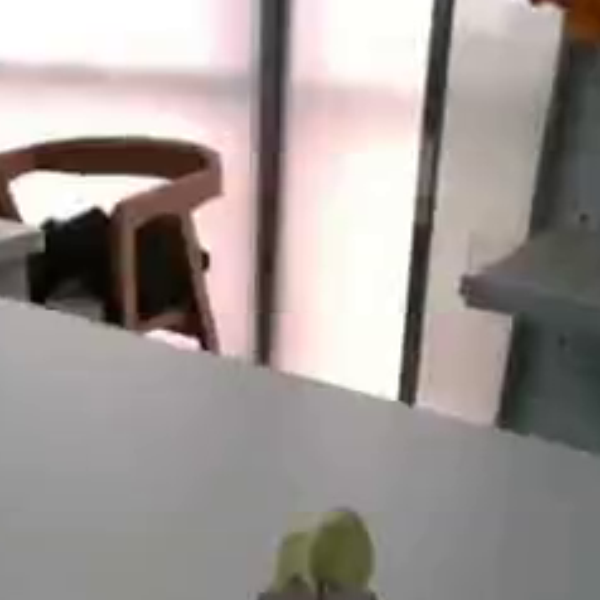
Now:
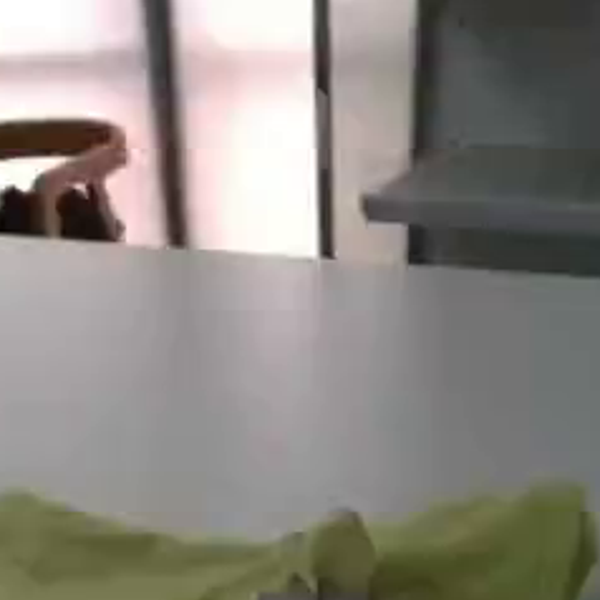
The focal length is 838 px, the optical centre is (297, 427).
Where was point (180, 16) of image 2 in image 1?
[297, 38]
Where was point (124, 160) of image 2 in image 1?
[219, 192]
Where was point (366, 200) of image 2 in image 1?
[469, 282]
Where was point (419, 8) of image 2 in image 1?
[562, 62]
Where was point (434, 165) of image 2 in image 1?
[557, 243]
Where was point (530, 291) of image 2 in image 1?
out of view
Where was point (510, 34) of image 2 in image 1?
out of view
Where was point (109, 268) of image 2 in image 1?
[107, 378]
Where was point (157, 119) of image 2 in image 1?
[260, 150]
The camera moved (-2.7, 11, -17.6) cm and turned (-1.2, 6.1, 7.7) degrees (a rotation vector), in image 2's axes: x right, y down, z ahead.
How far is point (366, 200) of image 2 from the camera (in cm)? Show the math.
Same point in image 1: (469, 282)
Lens distortion: small
With the camera's turn undone = (469, 282) rotated by (1.2, -6.1, -7.7) degrees = (357, 251)
Parallax in y = 251 - 200 = 51 px
Pixels from centre = 251 - 427 = -176 px
Depth = (focal length * move down - pixels from centre * move ahead) / parallax = (838 * 11 - (-176) * (-17.6)) / 51 = (9218 - 3097.6) / 51 = 6120.4 / 51 = 120.0 cm
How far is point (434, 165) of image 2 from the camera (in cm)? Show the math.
Same point in image 1: (557, 243)
Lens distortion: small
With the camera's turn undone = (557, 243) rotated by (1.2, -6.1, -7.7) degrees = (436, 203)
Parallax in y = 203 - 165 = 38 px
Pixels from centre = 203 - 427 = -224 px
Depth = (focal length * move down - pixels from centre * move ahead) / parallax = (838 * 11 - (-224) * (-17.6)) / 38 = (9218 - 3942.4) / 38 = 5275.6 / 38 = 138.8 cm
